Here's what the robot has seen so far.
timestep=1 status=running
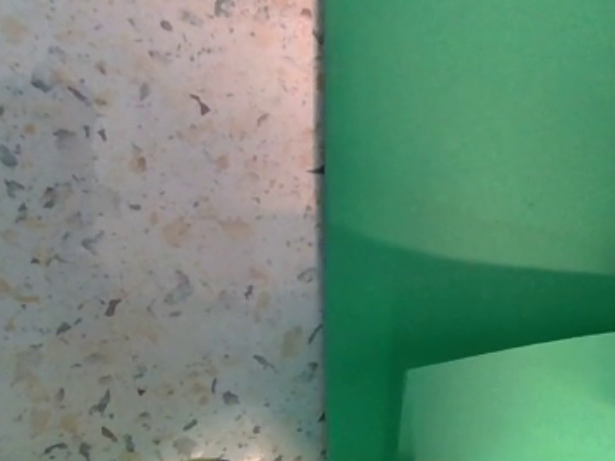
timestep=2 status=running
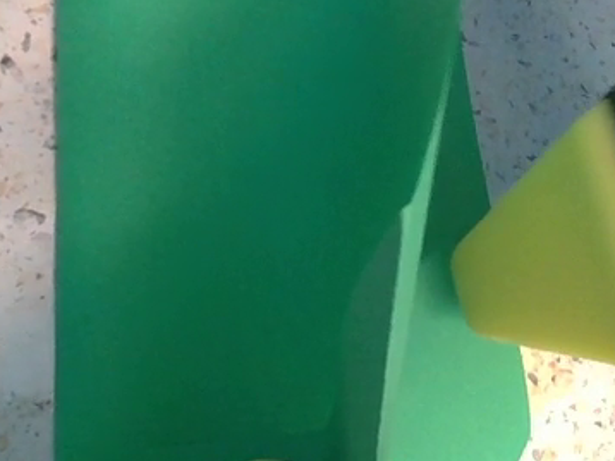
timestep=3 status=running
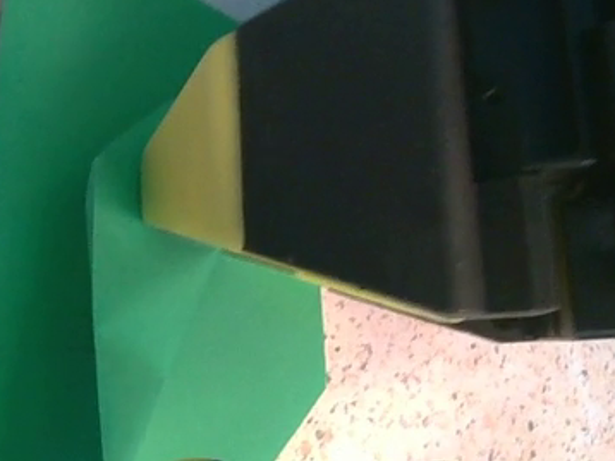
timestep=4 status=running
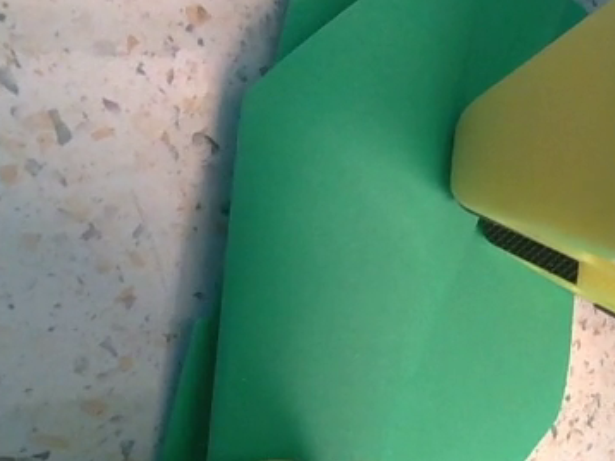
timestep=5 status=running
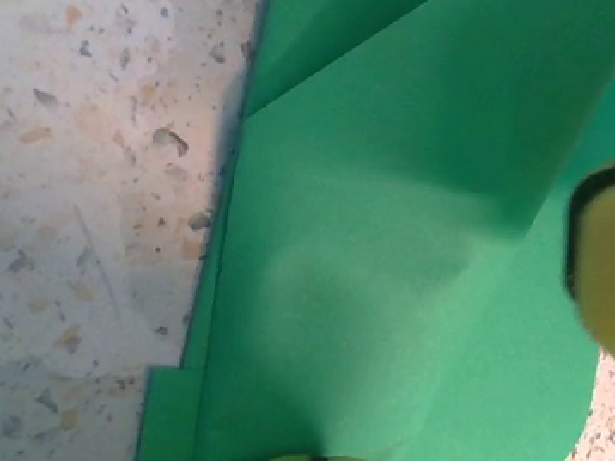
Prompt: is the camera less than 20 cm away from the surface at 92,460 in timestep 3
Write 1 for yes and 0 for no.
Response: 1

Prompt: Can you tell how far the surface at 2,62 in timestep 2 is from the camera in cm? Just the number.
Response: 11.2

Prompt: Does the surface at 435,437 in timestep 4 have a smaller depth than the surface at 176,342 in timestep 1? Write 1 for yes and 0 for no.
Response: 0

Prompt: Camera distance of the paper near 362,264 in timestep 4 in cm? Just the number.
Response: 11.1

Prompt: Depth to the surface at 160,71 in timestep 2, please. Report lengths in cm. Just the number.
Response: 12.3

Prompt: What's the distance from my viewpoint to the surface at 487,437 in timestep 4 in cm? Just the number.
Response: 13.7

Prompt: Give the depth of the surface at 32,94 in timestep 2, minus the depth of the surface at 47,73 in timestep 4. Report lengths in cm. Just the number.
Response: 2.4

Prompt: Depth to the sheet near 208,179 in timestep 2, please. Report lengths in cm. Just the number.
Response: 12.1

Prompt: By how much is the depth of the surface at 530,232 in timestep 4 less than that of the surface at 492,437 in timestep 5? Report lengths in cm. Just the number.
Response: 2.0

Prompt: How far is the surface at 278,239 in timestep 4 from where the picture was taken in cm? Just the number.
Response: 10.4

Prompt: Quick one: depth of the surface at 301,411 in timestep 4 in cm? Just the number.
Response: 10.6

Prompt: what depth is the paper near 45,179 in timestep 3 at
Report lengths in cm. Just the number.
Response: 14.5

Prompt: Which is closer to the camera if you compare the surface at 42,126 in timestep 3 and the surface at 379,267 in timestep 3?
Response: surface at 379,267 in timestep 3

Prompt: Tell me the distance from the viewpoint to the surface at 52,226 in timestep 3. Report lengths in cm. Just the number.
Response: 14.4

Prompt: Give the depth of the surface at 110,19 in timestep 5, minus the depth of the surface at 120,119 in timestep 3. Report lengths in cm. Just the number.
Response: -8.3

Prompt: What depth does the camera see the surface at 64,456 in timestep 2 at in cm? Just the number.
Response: 9.8

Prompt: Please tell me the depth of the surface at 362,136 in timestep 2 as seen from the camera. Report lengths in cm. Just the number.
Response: 13.6

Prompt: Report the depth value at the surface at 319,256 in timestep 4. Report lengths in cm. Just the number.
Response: 10.7

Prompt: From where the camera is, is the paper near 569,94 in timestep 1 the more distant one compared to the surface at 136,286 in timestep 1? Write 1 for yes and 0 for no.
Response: 1

